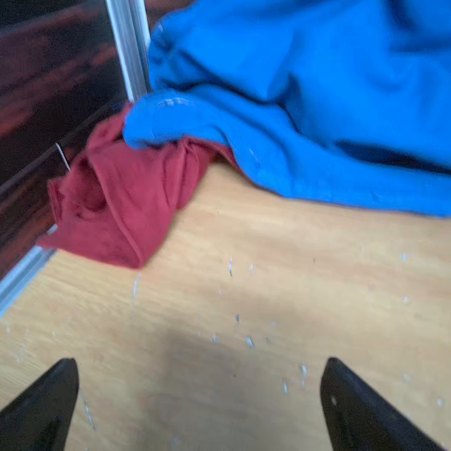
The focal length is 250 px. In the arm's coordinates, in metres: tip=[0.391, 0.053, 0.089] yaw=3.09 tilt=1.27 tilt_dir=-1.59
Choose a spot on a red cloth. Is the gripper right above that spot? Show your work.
Red cloth: at (115, 201)
Spot straight below the gripper: (196, 422)
Gap right in the image ≈ -0.068 m
Gap up in the image ≈ 0.149 m
Image right, in the arm's axes = (cos(yaw), sin(yaw)) = (cos(3.09), sin(3.09)) = (-0.999, 0.052)
Image up, in the arm's axes = (-sin(yaw), cos(yaw)) = (-0.052, -0.999)
Move = gap right × image right + gap up × image up = -0.068 × (-0.999, 0.052) + 0.149 × (-0.052, -0.999) = (0.060, -0.152) m
Goal = tip + move = (0.391, 0.053) + (0.060, -0.152) = (0.451, -0.099) m
Distance to move = √(0.060² + (-0.152)²) = 0.163 m
Lined up (within 0.02 m)? 0.163 ≥ 0.02, so no
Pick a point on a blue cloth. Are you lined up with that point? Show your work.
Blue cloth: at (369, 104)
Spot straight below the gripper: (196, 422)
Gap right in the image ≈ 0.164 m
Gap up in the image ≈ 0.197 m
Image right, in the arm's axes = (cos(yaw), sin(yaw)) = (cos(3.09), sin(3.09)) = (-0.999, 0.052)
Image up, in the arm's axes = (-sin(yaw), cos(yaw)) = (-0.052, -0.999)
Move = gap right × image right + gap up × image up = 0.164 × (-0.999, 0.052) + 0.197 × (-0.052, -0.999) = (-0.174, -0.188) m
Goal = tip + move = (0.391, 0.053) + (-0.174, -0.188) = (0.217, -0.135) m
Distance to move = √((-0.174)² + (-0.188)²) = 0.256 m
Lined up (within 0.02 m)? 0.256 ≥ 0.02, so no
